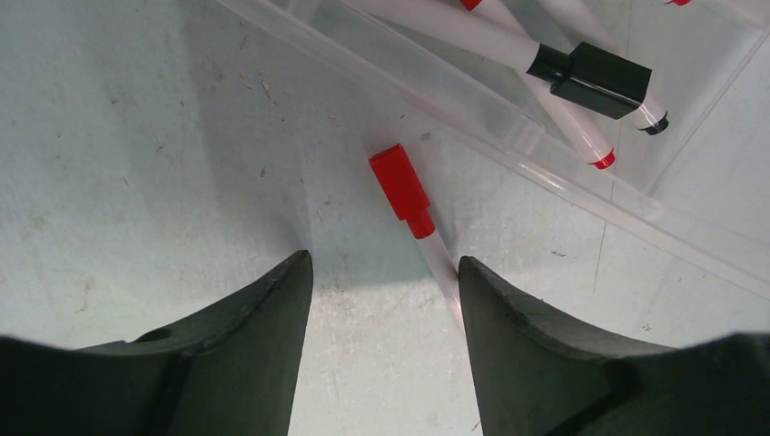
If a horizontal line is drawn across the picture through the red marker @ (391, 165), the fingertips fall below it.
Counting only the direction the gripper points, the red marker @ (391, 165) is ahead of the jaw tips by 0.020 m.
